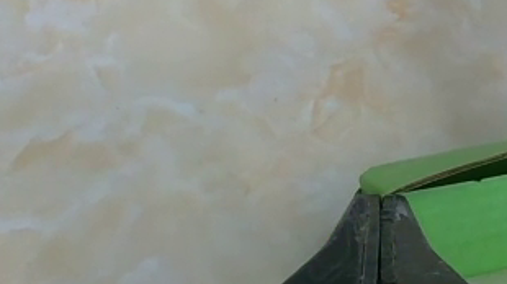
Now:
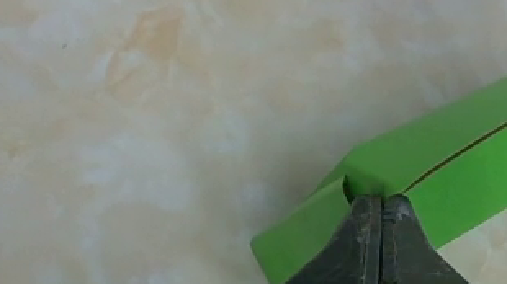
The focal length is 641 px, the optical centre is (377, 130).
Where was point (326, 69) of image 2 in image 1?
[492, 98]
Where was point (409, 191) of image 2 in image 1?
moved
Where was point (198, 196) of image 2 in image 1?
hidden
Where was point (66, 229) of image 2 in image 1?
[295, 252]
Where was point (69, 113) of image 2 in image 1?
[286, 154]
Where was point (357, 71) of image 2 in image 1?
out of view
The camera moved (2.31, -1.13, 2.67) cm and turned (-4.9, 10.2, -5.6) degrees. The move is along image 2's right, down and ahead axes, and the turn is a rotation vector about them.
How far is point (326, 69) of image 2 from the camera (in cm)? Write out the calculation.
Match in image 1: (492, 98)
Lens distortion: small
Corrected for the turn = (492, 98) rotated by (4.9, -10.2, 5.6) degrees = (382, 49)
Disparity in x = 382 − 326 = 56 px
Pixels from centre = 382 − 377 = 5 px
Depth = (focal length × move right − pixels from centre × move ahead) / disparity = (641 × 2.31 − 5 × 2.67) / 56 = (1480.71 − 13.35) / 56 = 1467.36 / 56 = 26.2 cm
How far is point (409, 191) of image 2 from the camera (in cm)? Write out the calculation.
Match in image 1: it moved, so can't triangulate
Estimated depth ≈ 15.1 cm
